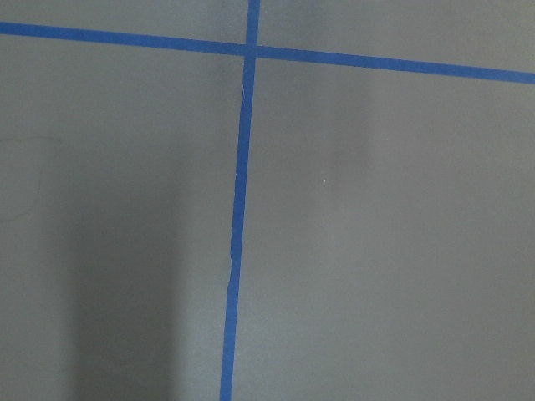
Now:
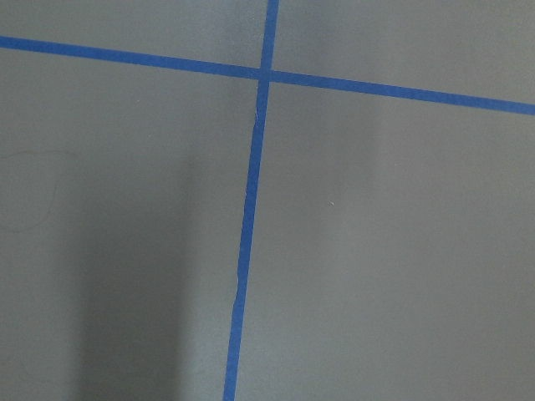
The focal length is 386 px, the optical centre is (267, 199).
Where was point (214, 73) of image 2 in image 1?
[198, 50]
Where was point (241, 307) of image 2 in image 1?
[235, 288]
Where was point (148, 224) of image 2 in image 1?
[137, 208]
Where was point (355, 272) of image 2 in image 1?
[349, 249]
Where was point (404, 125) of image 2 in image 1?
[395, 98]
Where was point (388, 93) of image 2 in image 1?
[378, 65]
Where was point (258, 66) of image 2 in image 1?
[243, 42]
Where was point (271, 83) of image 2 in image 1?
[257, 59]
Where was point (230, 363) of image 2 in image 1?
[226, 344]
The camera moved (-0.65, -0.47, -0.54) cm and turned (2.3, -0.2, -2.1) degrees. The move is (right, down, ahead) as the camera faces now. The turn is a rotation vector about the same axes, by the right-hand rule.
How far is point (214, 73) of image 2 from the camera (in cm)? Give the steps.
In image 1: (198, 50)
Lens distortion: small
Corrected for the turn = (198, 50) rotated by (-2.3, 0.2, 2.1) degrees = (206, 65)
Shift in x = 206 - 214 = -8 px, too small to triangulate
Depth ≈ 34.4 cm
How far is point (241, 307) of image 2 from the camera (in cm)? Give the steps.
In image 1: (235, 288)
Lens distortion: small
Corrected for the turn = (235, 288) rotated by (-2.3, 0.2, 2.1) degrees = (232, 303)
Shift in x = 232 - 241 = -9 px, too small to triangulate
Depth ≈ 34.1 cm
